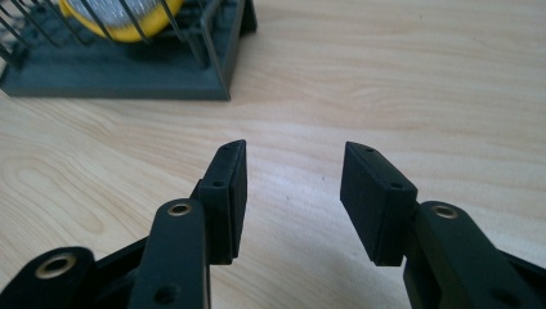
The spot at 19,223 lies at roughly 176 millimeters from the camera.
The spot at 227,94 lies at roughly 203 millimeters from the camera.
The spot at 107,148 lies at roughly 200 millimeters from the camera.
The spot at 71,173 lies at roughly 193 millimeters from the camera.
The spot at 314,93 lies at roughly 195 millimeters from the camera.
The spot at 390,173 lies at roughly 81 millimeters from the camera.
